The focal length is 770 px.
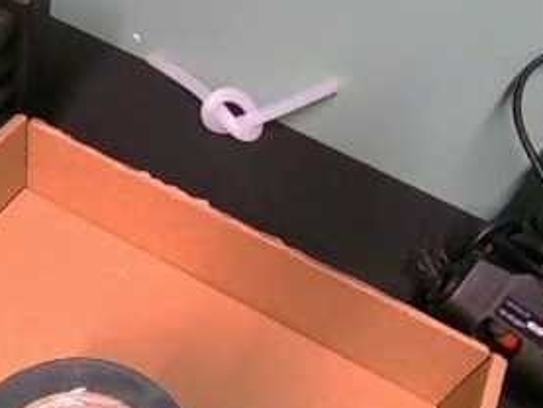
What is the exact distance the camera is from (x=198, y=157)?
36.0cm

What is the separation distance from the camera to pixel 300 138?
1.260 feet

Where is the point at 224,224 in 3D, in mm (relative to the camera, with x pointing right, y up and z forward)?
(-18, -8, 287)

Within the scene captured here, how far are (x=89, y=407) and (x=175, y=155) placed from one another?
191 millimetres

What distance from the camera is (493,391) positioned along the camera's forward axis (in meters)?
0.264

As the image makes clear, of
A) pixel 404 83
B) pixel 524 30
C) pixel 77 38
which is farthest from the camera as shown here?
pixel 77 38

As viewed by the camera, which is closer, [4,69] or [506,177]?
[4,69]

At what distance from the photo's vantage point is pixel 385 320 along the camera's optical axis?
11.16 inches

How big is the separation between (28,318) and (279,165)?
14.2 cm

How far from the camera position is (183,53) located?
1.274 ft

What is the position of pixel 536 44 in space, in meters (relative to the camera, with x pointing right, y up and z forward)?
(0.099, 0.061, 0.312)

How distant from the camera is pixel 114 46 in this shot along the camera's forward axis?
0.403 meters

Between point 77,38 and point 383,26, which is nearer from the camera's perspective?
point 383,26

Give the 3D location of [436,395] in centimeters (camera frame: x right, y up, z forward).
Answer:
(6.0, -7.1, 29.6)

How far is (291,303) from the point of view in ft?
0.979

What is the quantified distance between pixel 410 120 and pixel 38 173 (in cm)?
16.6

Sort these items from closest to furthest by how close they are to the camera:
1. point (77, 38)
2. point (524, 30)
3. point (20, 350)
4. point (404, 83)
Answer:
point (20, 350)
point (524, 30)
point (404, 83)
point (77, 38)

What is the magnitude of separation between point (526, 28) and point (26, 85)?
0.635 ft

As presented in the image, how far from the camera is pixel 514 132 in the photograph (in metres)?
0.340

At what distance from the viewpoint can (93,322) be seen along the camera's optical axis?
0.286 m

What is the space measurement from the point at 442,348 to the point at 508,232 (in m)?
0.055

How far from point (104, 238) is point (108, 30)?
0.135 m

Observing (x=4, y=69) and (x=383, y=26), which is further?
(x=383, y=26)
